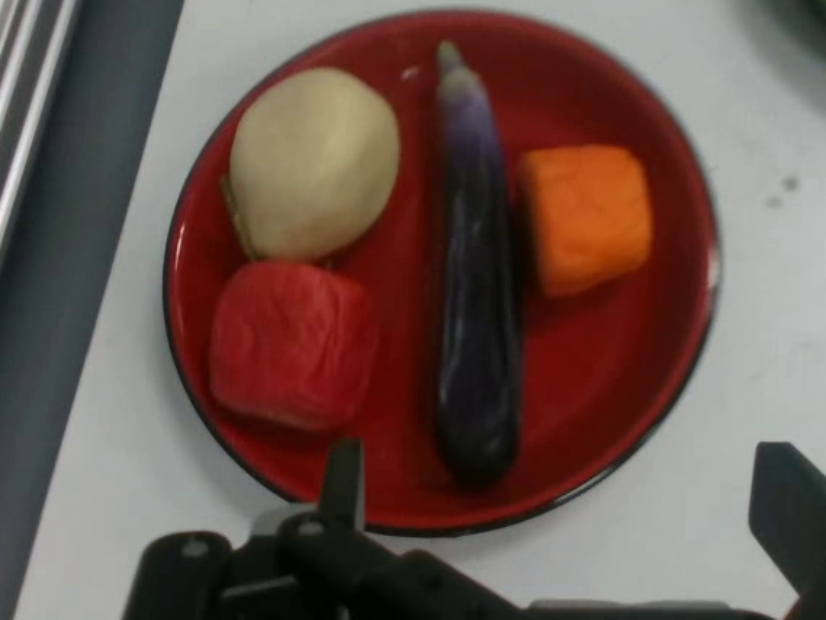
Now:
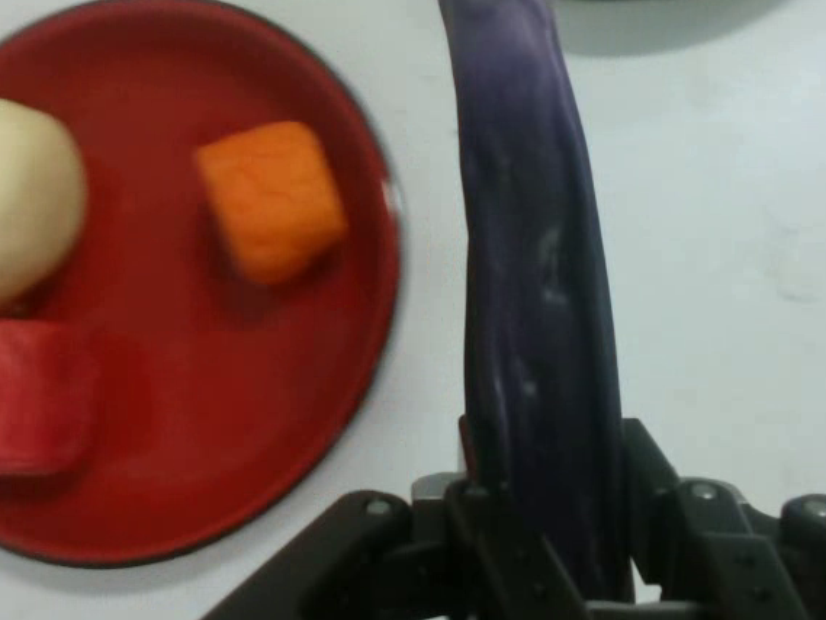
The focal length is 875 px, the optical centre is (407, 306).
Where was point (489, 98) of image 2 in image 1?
out of view
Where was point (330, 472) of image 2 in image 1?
[580, 489]
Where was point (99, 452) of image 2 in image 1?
[358, 419]
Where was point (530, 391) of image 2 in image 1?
out of view
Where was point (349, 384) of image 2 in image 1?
[626, 404]
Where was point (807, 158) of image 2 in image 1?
out of view
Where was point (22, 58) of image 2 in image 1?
[366, 47]
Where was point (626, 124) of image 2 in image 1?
out of view
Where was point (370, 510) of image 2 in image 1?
on the gripper
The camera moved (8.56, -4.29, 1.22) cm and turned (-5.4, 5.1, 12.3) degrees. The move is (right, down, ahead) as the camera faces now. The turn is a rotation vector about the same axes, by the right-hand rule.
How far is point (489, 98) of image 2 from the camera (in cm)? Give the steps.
Same point in image 1: out of view, so can't triangulate
Estimated depth ≈ 17.0 cm
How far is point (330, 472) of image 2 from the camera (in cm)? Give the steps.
Same point in image 1: (580, 489)
Lens distortion: small
Corrected for the turn = (580, 489) rotated by (5.4, -5.1, -12.3) degrees = (524, 371)
Shift in x = 524 - 330 = 194 px
Pixels from centre = 524 - 407 = 117 px
Depth = (focal length × move right - pixels from centre × move ahead) / shift = (875 × 8.56 - 117 × 1.22) / 194 = (7490 - 142.74) / 194 = 7347.26 / 194 = 37.9 cm
